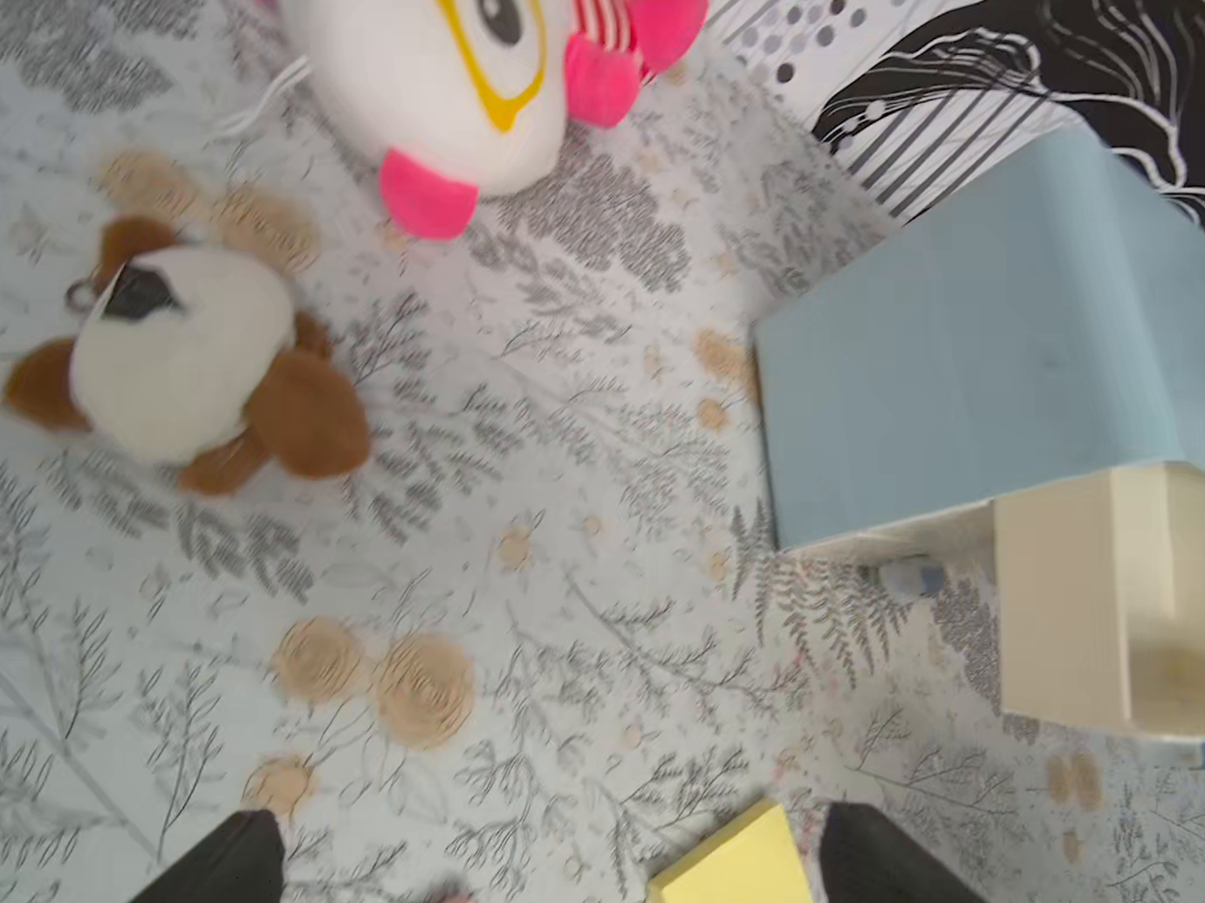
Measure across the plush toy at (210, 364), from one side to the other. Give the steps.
True size ≈ 7.2 cm
Edge pixels: (167, 464), (257, 259)
Apparent size = √((257 - 167)² + (464 - 259)²) = 224 px
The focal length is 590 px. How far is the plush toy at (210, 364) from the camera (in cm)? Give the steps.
Distance from the camera = focal length · true size / apparent size = 590 · 7.2 / 224 = 19.0 cm
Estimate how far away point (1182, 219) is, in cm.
25.9
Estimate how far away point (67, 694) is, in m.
0.18
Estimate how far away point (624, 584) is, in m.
0.28
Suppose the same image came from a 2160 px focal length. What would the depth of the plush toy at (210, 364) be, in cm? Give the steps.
Distance from the camera = focal length · true size / apparent size = 2160 · 7.2 / 224 = 69.4 cm
